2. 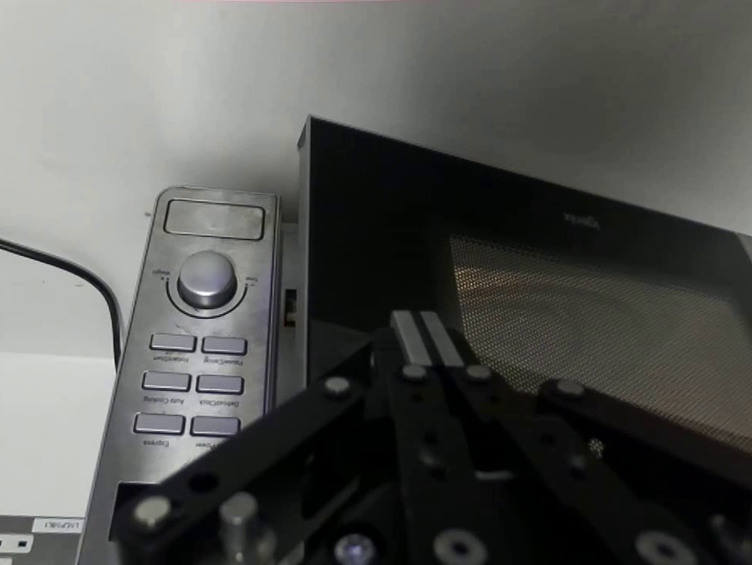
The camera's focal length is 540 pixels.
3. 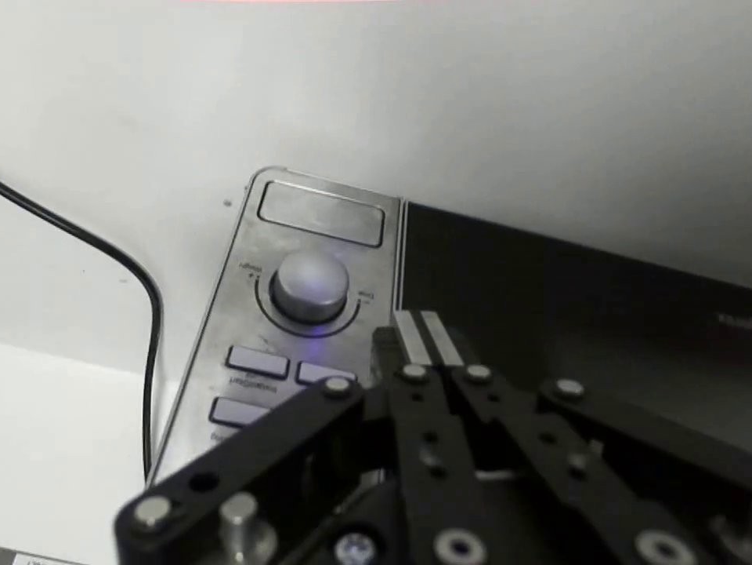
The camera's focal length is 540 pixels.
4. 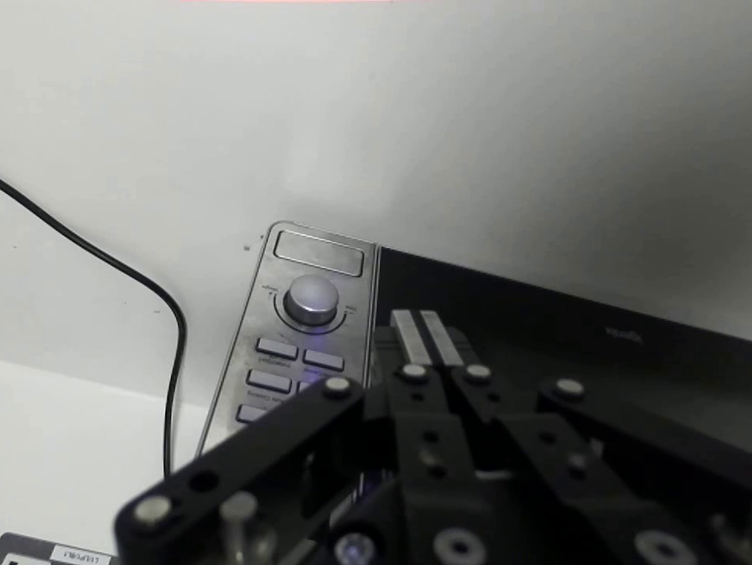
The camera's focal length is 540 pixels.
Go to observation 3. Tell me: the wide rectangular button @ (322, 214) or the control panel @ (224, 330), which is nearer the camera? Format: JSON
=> {"answer": "control panel"}
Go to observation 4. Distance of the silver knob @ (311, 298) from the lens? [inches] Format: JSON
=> {"answer_in": 12.4}
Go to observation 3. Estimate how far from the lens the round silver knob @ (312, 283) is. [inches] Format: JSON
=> {"answer_in": 8.6}
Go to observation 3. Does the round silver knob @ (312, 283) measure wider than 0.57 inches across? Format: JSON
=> {"answer": true}
